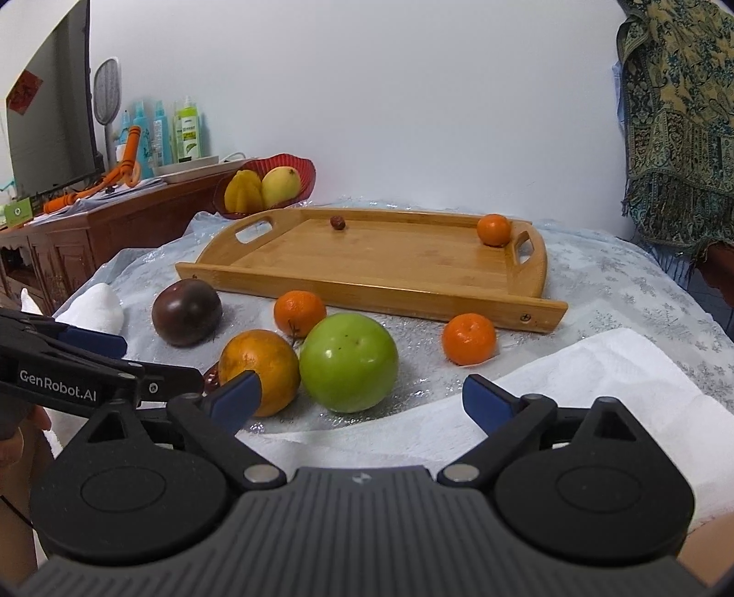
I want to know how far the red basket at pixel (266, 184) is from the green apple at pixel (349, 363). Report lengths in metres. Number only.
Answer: 0.512
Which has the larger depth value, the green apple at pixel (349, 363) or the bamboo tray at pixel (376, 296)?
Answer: bamboo tray
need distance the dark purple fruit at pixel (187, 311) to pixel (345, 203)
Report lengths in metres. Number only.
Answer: 0.565
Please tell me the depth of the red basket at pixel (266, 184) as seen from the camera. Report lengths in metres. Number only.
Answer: 0.594
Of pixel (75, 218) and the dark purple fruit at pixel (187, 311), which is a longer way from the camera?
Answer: pixel (75, 218)
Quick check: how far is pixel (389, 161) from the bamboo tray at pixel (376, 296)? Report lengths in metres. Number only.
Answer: 0.598
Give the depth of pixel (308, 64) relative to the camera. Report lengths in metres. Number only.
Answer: 0.719
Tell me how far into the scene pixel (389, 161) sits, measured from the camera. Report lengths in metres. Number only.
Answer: 0.774
